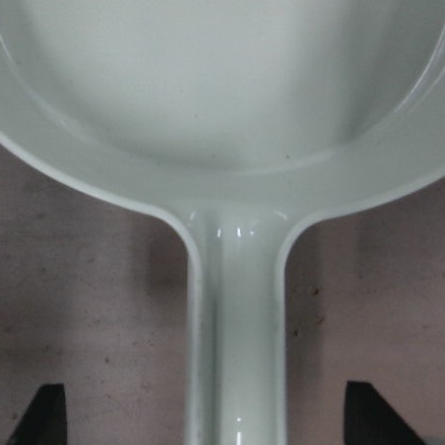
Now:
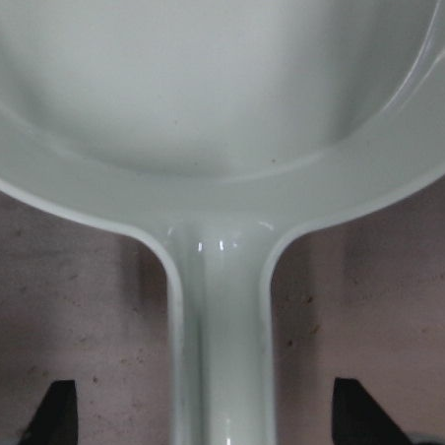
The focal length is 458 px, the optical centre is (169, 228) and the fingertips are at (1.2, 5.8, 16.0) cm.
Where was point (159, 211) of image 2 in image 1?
[181, 197]
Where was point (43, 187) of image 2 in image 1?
[73, 169]
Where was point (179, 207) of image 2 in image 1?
[199, 194]
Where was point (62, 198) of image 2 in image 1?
[91, 180]
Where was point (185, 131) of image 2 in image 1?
[204, 125]
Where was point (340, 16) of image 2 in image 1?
[355, 23]
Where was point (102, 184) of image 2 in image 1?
[125, 171]
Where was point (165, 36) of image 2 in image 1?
[189, 35]
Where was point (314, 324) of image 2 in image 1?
[320, 315]
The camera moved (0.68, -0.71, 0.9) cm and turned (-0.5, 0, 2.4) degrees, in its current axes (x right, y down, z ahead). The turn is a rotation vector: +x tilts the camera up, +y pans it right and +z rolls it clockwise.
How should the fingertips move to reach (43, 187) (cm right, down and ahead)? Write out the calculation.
Same point in image 1: (73, 169)
Lens distortion: small
With the camera's turn undone = (73, 169) rotated by (0.5, 0, -2.4) degrees = (70, 169)
Parallax in x = 70 - 43 = 27 px
Pixels from centre = 70 - 169 = -99 px
Depth = (focal length × move right - pixels from centre × move ahead) / parallax = (458 × 0.68 - (-99) × 0.9) / 27 = (311.44 - (-89.1)) / 27 = 400.54 / 27 = 14.8 cm
Right of the camera = (x - centre x) × depth / focal length = (43 - 169) × 14.8 / 458 = -4.1 cm
Down from the camera = (y - centre y) × depth / focal length = (187 - 228) × 14.8 / 458 = -1.3 cm
Offset = (right, down, depth) - fingertips = (-4.1, -1.3, 14.8) - (1.2, 5.8, 16.0) = (-5.3, -7.1, -1.2) cm
If I closed now, would that point be between the fingertips? no
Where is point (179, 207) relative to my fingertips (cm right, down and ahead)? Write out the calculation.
Same point in image 1: (199, 194)
Lens distortion: small
With the camera's turn undone = (199, 194) rotated by (0.5, 0, -2.4) degrees = (197, 189)
Parallax in x = 197 - 179 = 18 px
Pixels from centre = 197 - 169 = 28 px
Depth = (focal length × move right - pixels from centre × move ahead) / parallax = (458 × 0.68 - 28 × 0.9) / 18 = (311.44 - 25.2) / 18 = 286.24 / 18 = 15.9 cm
Right of the camera = (x - centre x) × depth / focal length = (179 - 169) × 15.9 / 458 = 0.3 cm
Down from the camera = (y - centre y) × depth / focal length = (207 - 228) × 15.9 / 458 = -0.7 cm
Offset = (right, down, depth) - fingertips = (0.3, -0.7, 15.9) - (1.2, 5.8, 16.0) = (-0.9, -6.5, -0.1) cm
If I closed now, would that point be between the fingertips? no
